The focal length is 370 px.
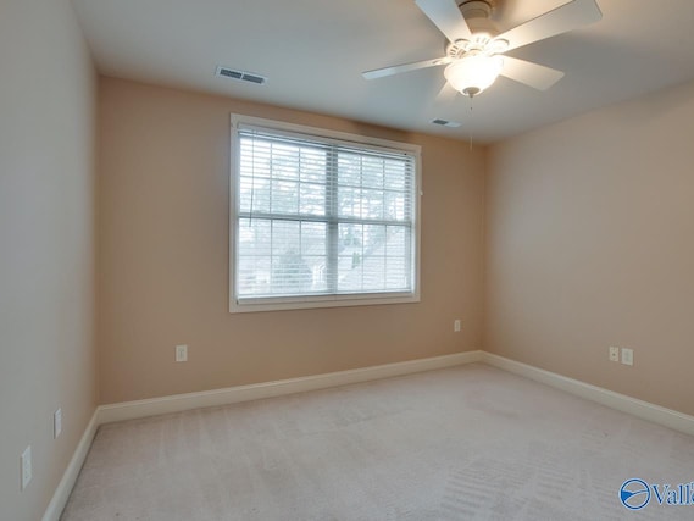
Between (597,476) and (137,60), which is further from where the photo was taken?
(137,60)

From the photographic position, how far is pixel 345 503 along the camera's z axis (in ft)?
5.84

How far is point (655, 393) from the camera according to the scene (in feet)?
8.97

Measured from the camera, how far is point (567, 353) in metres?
3.33

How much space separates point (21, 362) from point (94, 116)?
1803 millimetres

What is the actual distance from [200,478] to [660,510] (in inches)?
89.8

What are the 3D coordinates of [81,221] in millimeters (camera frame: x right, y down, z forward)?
(-1547, -226, 2156)

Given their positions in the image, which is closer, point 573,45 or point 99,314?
point 573,45

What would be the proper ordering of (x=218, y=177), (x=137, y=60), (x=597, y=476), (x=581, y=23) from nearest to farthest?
(x=581, y=23), (x=597, y=476), (x=137, y=60), (x=218, y=177)

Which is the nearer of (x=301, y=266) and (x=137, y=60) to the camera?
(x=137, y=60)

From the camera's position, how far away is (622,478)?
1.99 metres

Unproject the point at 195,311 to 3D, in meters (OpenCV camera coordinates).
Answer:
(-1.18, 0.40, 2.88)

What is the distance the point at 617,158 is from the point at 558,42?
1.35m

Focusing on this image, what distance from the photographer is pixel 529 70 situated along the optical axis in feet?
6.65

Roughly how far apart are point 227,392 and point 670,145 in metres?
3.80

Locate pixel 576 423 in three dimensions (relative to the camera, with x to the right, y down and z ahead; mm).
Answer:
(1639, 1170, 2648)

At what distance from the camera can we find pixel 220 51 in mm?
2322

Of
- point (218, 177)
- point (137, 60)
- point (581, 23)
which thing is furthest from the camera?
point (218, 177)

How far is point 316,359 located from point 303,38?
248 centimetres

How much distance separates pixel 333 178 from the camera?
3395 mm

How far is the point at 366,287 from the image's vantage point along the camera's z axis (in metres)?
3.59

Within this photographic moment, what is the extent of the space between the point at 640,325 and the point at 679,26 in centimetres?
200

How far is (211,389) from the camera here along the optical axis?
2.92 m
